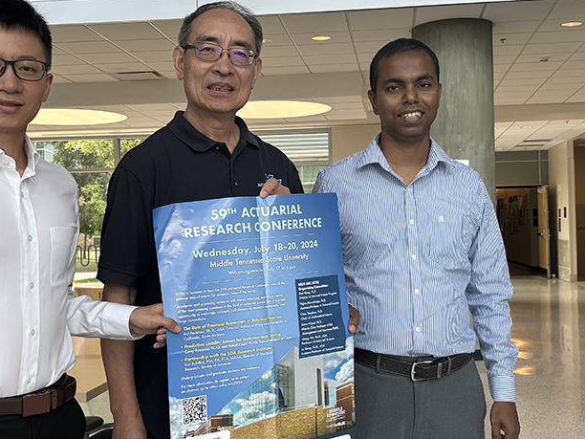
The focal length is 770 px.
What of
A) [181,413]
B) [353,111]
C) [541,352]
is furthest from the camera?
[353,111]

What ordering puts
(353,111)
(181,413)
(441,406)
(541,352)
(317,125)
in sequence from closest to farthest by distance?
(181,413), (441,406), (541,352), (353,111), (317,125)

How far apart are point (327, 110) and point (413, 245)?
35.0 ft

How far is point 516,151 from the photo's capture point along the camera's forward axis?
22.1m

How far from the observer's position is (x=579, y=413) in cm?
542

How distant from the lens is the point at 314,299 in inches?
64.1

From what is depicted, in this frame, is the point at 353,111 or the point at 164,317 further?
the point at 353,111

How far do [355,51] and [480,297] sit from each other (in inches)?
280

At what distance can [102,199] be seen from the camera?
1668 centimetres

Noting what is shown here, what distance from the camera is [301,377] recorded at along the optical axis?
1609mm

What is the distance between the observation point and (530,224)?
73.4 ft

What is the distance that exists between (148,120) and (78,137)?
9.55ft

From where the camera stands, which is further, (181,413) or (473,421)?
(473,421)

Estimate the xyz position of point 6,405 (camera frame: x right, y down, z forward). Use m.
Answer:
(-0.58, 0.38, 1.56)

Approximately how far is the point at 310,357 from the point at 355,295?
1.20ft

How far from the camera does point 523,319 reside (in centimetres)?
1101

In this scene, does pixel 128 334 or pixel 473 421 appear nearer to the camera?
pixel 128 334

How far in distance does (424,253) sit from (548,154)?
69.8ft

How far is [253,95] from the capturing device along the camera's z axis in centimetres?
1077

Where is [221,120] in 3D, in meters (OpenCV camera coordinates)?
(-0.16, -0.22, 1.74)

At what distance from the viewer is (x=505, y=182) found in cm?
2263

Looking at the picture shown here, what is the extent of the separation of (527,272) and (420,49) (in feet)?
71.9

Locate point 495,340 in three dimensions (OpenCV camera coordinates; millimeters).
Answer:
(531, 315, 2032)
